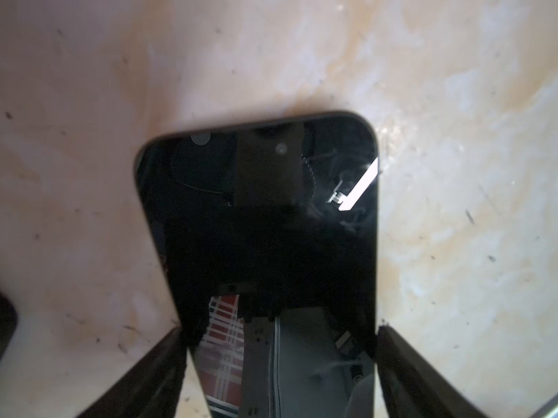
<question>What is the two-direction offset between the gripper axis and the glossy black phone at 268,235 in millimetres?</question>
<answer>4 left and 42 up</answer>
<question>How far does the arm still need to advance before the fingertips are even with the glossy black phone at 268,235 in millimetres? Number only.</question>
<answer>9</answer>
